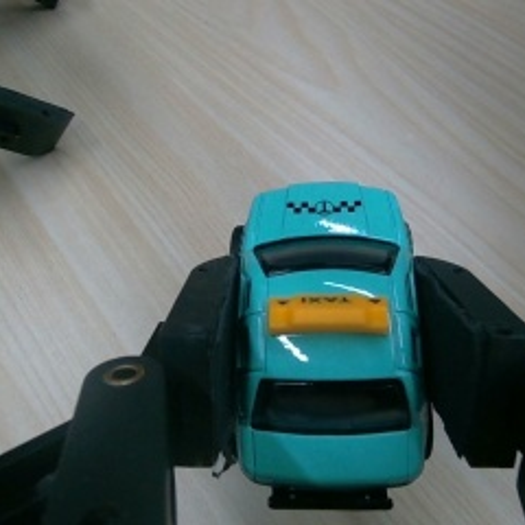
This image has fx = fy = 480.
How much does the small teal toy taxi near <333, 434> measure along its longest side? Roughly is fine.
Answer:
0.06 m
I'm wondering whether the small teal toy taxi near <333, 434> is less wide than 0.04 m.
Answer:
Yes
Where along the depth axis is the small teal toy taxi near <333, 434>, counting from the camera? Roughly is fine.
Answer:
0.08 m
